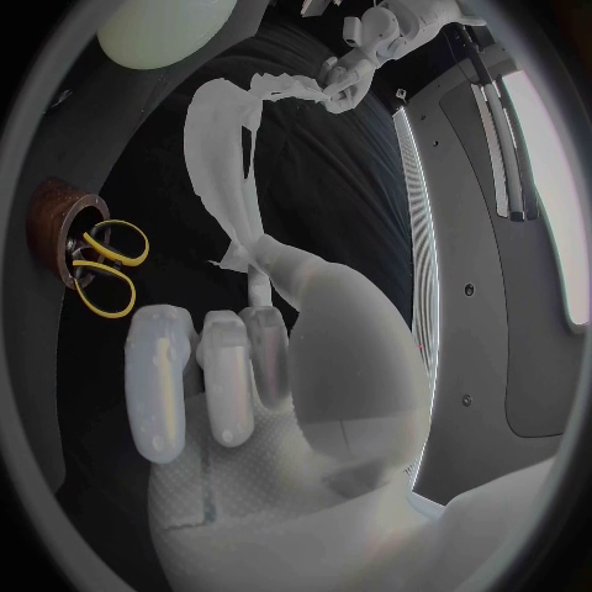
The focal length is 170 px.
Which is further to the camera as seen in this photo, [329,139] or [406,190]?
[406,190]

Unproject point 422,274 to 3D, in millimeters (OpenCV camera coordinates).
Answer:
(1182, -153, 1225)

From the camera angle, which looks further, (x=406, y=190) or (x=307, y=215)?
(x=406, y=190)

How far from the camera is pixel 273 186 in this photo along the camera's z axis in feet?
2.076

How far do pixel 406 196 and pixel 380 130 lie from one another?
66.7cm

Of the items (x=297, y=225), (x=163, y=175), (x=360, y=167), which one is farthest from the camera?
(x=360, y=167)

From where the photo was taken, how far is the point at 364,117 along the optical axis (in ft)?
3.841

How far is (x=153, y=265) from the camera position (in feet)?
1.288

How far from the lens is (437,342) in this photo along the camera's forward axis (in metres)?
1.020

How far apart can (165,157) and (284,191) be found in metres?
0.490

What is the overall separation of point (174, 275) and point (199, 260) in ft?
0.281

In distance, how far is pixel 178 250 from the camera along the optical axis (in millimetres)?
434

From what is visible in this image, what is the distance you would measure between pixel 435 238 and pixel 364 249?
94.2 cm

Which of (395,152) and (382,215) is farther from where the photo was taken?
(395,152)

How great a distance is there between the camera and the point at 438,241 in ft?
3.720

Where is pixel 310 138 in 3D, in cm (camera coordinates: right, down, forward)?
(10.4, -70.5, 77.0)

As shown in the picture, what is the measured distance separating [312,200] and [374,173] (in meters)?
0.793

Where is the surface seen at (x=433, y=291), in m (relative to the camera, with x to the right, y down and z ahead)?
(1.218, -0.026, 1.121)

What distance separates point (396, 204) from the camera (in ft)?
4.145

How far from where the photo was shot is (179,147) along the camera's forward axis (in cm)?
43.9

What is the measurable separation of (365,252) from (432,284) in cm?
81.3

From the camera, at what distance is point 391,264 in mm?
1107

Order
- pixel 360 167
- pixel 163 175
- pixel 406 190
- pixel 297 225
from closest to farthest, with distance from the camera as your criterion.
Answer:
pixel 163 175, pixel 297 225, pixel 360 167, pixel 406 190
